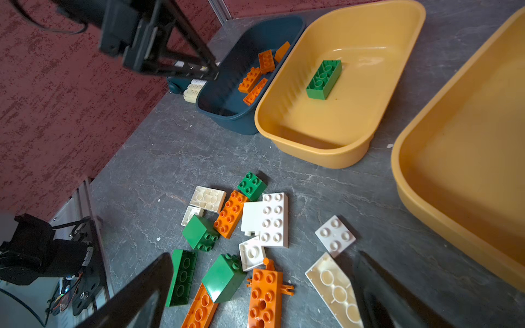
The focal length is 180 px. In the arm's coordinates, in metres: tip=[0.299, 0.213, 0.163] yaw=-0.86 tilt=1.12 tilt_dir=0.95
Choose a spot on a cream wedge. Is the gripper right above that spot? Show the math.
Cream wedge: pixel (332, 286)
Spot straight below the gripper: (313, 282)
Gap right in the image ≈ 0.017 m
Gap up in the image ≈ -0.004 m
Image right, in the arm's axes = (cos(yaw), sin(yaw)) = (cos(-0.86), sin(-0.86)) = (0.652, -0.758)
Image up, in the arm's axes = (-sin(yaw), cos(yaw)) = (0.758, 0.652)
Move = gap right · image right + gap up · image up = 0.017 · (0.652, -0.758) + (-0.004) · (0.758, 0.652) = (0.008, -0.015) m
Goal = tip + move = (0.299, 0.213) + (0.008, -0.015) = (0.307, 0.198) m
Length of the move = √(0.008² + (-0.015)²) = 0.017 m
Lined up (within 0.02 m)? 0.017 < 0.02, so yes
